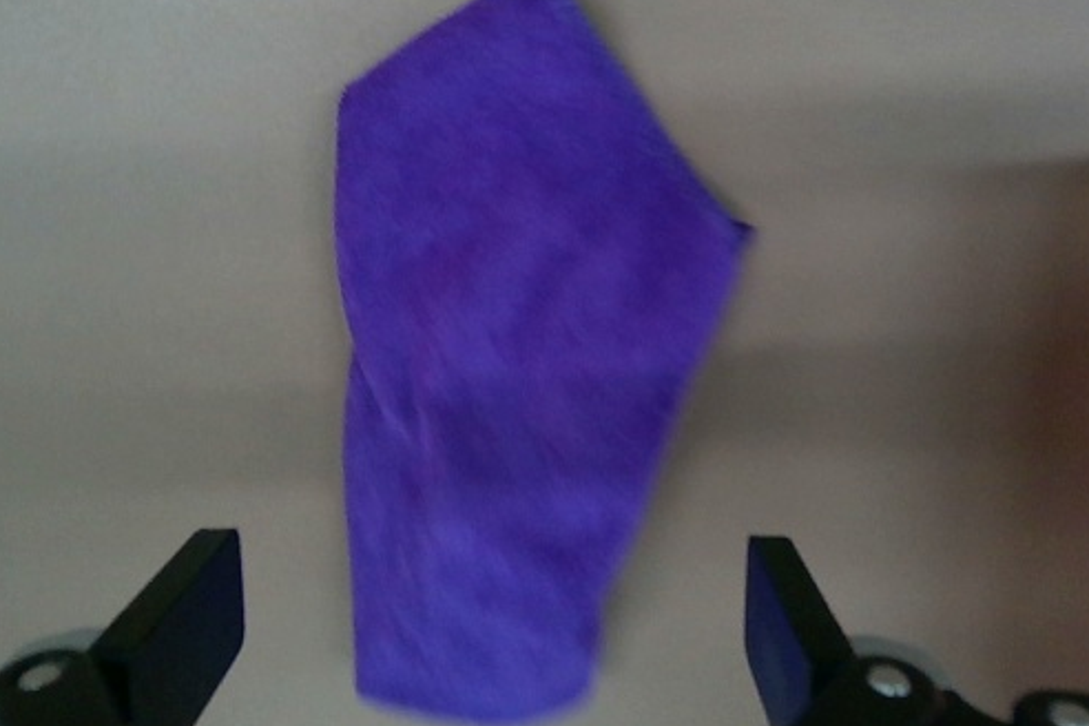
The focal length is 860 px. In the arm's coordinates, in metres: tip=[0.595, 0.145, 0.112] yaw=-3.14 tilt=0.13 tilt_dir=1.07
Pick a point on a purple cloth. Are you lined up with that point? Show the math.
Purple cloth: pixel (536, 253)
Going straight down, the gripper lands at: (537, 375)
Offset right in the image ~ 0.000 m
Offset up in the image ~ 0.035 m
Image right, in the arm's axes = (cos(yaw), sin(yaw)) = (cos(-3.14), sin(-3.14)) = (-1.000, -0.002)
Image up, in the arm's axes = (-sin(yaw), cos(yaw)) = (0.002, -1.000)
Move = offset right * image right + offset up * image up = 0.000 * (-1.000, -0.002) + 0.035 * (0.002, -1.000) = (0.000, -0.035) m
Target = tip + move = (0.595, 0.145) + (0.000, -0.035) = (0.595, 0.110) m
Distance to move = sqrt(0.000**2 + (-0.035)**2) = 0.035 m
Lined up (within 0.02 m)? 0.035 >= 0.02, so no
